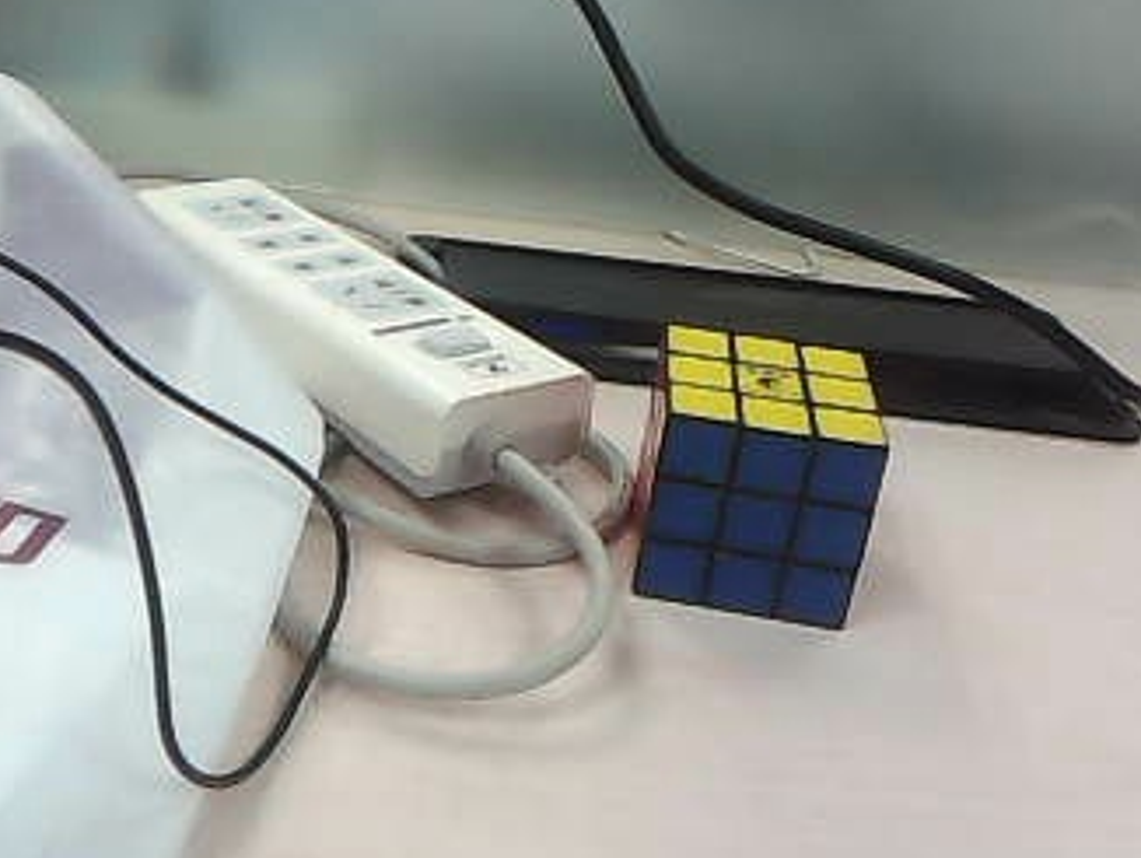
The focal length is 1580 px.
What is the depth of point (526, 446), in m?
0.458
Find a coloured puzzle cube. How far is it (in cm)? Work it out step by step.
Position in the image: (764, 478)
Endpoints: (739, 611), (786, 342)
Size in pixels = √((786 - 739)² + (611 - 342)²) = 273 px
True size ≈ 7.8 cm
Depth = focal length × true size / size in pixels = 1580 × 7.8 / 273 = 45.1 cm
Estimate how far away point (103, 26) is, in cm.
67.3
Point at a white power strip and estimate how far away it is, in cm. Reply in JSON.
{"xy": [379, 323], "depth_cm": 48.3}
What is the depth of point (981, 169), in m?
0.675
